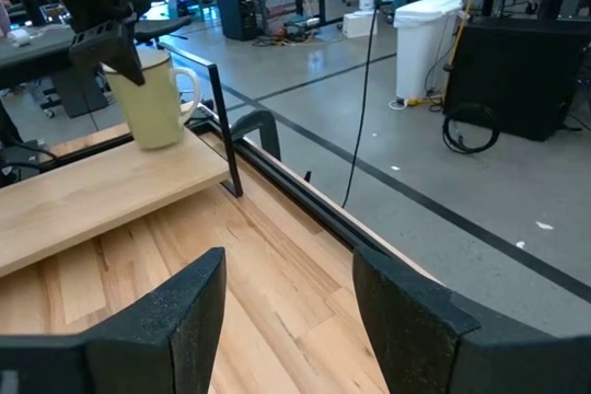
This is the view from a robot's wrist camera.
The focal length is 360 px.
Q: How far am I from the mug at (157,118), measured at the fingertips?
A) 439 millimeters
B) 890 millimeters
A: A
